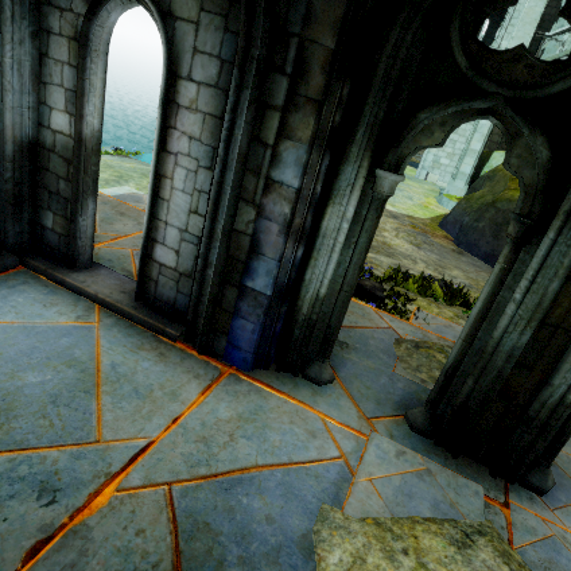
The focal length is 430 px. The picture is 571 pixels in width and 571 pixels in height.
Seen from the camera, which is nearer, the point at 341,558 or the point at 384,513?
the point at 341,558

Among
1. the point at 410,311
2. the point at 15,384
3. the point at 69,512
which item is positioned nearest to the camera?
the point at 69,512

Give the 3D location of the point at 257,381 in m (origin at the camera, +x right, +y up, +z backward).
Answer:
(-0.26, -0.94, -4.22)

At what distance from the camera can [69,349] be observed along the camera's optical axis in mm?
3967

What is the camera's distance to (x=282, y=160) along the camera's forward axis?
348cm

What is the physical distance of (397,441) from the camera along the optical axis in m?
3.98

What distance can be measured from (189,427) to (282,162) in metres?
2.27

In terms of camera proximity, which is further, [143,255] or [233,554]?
[143,255]

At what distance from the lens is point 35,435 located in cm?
310

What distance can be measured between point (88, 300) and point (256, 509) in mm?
2924

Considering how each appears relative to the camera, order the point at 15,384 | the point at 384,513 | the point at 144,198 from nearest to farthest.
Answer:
1. the point at 384,513
2. the point at 15,384
3. the point at 144,198

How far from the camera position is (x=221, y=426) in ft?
11.8

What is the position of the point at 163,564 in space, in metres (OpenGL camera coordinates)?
(-0.71, -1.63, -2.55)

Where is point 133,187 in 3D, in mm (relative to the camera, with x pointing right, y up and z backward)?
(-3185, 2071, -9158)

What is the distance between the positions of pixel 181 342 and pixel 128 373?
70 cm

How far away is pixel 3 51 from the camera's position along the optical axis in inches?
158

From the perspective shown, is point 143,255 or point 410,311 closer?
point 143,255

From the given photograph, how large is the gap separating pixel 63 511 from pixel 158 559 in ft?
2.16

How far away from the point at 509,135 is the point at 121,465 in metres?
3.68

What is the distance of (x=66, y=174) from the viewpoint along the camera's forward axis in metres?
4.53

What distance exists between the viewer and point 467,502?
11.6ft

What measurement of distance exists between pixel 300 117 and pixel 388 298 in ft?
14.5

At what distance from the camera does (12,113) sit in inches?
168
